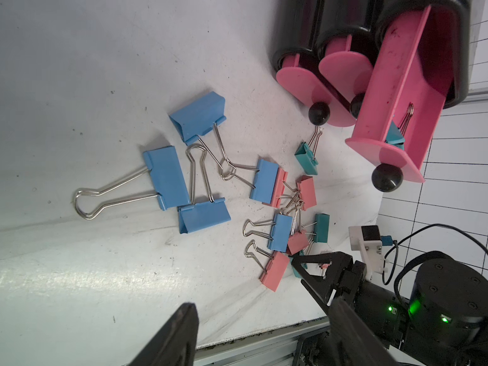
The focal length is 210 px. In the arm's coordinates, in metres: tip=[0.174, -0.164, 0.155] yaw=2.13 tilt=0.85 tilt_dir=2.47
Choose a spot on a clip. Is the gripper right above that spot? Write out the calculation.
Clip: pixel (162, 160)
Going straight down, the gripper lands at: (141, 226)
Offset right in the picture ~ 0.019 m
Offset up in the picture ~ 0.054 m
Picture right, in the arm's axes = (cos(yaw), sin(yaw)) = (cos(2.13), sin(2.13)) = (-0.531, 0.848)
Picture up, in the arm's axes = (-sin(yaw), cos(yaw)) = (-0.848, -0.531)
Move = offset right * picture right + offset up * picture up = 0.019 * (-0.531, 0.848) + 0.054 * (-0.848, -0.531) = (-0.056, -0.013) m
Target = tip + move = (0.174, -0.164) + (-0.056, -0.013) = (0.118, -0.177) m
Distance to move = sqrt((-0.056)**2 + (-0.013)**2) = 0.057 m
Lined up (within 0.02 m)? 0.057 >= 0.02, so no
